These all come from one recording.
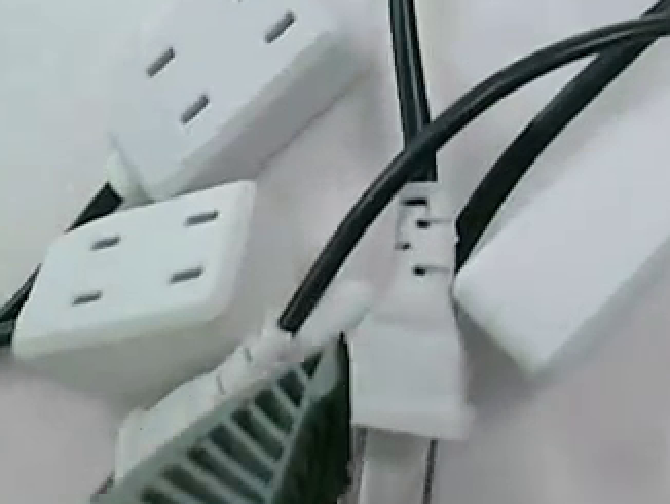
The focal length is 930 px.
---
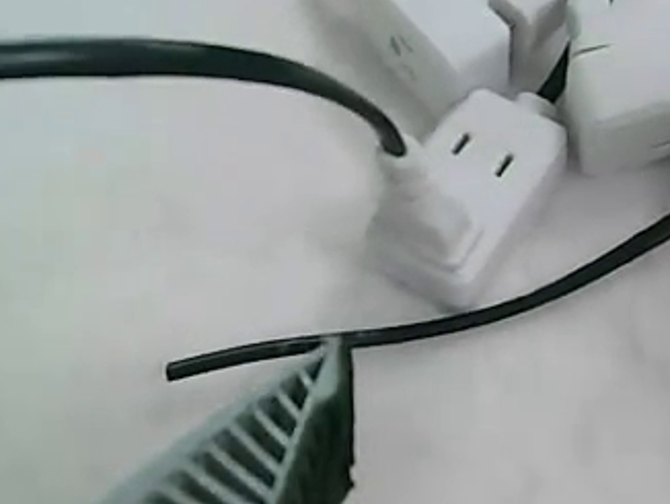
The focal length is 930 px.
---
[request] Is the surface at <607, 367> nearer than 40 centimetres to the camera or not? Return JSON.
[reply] {"result": true}
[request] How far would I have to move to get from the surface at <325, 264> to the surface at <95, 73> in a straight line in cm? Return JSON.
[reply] {"result_cm": 13.6}
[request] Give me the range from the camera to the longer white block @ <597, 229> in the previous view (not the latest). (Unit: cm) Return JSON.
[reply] {"result_cm": 14.2}
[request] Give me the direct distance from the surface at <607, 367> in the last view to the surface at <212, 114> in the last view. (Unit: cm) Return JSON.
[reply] {"result_cm": 12.7}
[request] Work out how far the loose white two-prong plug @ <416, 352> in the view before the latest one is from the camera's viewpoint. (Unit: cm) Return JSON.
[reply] {"result_cm": 14.9}
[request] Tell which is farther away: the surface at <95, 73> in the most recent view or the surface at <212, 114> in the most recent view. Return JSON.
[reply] {"result": "surface at <212, 114> in the most recent view"}
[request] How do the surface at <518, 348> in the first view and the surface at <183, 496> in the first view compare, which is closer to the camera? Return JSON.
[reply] {"result": "surface at <183, 496> in the first view"}
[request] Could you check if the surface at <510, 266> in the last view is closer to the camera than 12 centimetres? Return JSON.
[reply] {"result": false}
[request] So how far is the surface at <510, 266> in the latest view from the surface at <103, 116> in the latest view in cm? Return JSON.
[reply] {"result_cm": 12.4}
